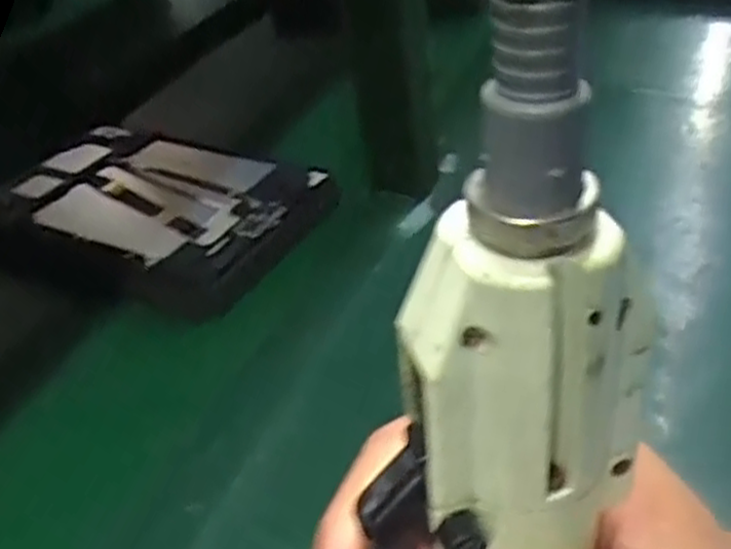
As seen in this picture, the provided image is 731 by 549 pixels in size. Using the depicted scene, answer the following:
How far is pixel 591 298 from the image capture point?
0.116 meters

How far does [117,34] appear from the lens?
105.2cm

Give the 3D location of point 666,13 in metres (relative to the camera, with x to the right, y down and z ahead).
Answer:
(0.309, -0.268, 0.784)

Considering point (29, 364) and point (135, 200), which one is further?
point (29, 364)

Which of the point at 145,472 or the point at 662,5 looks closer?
the point at 145,472

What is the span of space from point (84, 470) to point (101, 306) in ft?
0.368

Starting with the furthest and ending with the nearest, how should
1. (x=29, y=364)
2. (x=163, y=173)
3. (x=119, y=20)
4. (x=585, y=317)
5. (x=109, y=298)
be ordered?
1. (x=119, y=20)
2. (x=29, y=364)
3. (x=163, y=173)
4. (x=109, y=298)
5. (x=585, y=317)

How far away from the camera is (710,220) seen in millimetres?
521

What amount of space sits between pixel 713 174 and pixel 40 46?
32.65 inches

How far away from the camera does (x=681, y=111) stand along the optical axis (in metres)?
0.629

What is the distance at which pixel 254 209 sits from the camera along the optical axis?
555 millimetres

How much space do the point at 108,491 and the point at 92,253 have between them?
0.536ft

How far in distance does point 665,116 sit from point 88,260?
0.449m

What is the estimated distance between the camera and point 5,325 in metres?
0.737

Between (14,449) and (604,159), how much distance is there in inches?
18.40

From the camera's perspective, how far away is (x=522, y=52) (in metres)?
0.101

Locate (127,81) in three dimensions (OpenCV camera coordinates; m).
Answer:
(-0.316, -0.258, 1.096)

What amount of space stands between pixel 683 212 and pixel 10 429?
48.4cm

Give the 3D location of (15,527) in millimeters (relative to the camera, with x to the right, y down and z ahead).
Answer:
(-234, 171, 553)

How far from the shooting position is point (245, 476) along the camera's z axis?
1.254 feet

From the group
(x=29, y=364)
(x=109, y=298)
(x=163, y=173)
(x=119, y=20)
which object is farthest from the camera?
(x=119, y=20)

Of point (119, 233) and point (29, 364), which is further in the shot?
point (29, 364)

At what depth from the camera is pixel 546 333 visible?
116 millimetres
